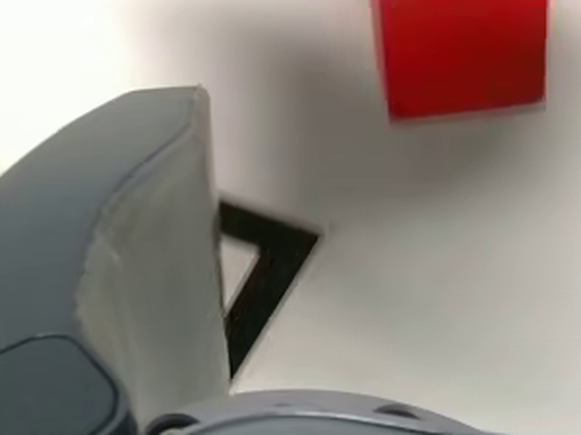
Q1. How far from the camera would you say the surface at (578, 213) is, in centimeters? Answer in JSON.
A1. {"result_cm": 27.4}

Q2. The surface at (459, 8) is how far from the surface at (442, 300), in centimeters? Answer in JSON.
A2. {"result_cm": 14.2}

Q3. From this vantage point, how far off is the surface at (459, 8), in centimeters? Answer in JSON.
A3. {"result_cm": 18.4}

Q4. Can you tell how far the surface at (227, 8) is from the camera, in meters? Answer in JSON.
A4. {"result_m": 0.226}

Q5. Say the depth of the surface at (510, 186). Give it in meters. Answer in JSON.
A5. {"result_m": 0.267}

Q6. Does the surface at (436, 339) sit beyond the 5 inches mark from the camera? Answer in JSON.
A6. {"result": true}

